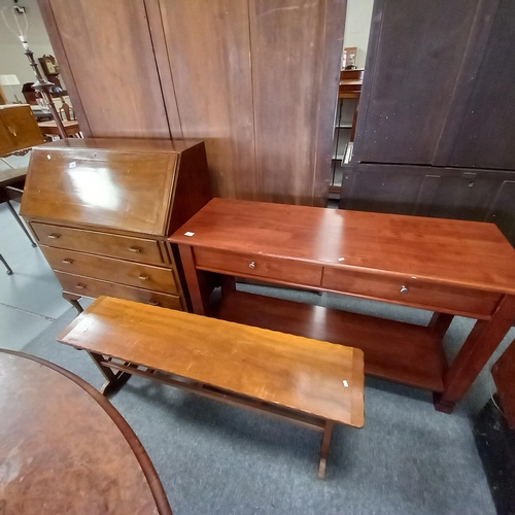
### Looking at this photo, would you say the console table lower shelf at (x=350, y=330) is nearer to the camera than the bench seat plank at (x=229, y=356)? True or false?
False

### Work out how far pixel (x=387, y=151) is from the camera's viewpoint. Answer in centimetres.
142.9 centimetres

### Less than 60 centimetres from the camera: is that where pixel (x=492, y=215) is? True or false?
False

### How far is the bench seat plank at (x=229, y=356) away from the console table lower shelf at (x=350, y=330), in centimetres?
67.3 centimetres

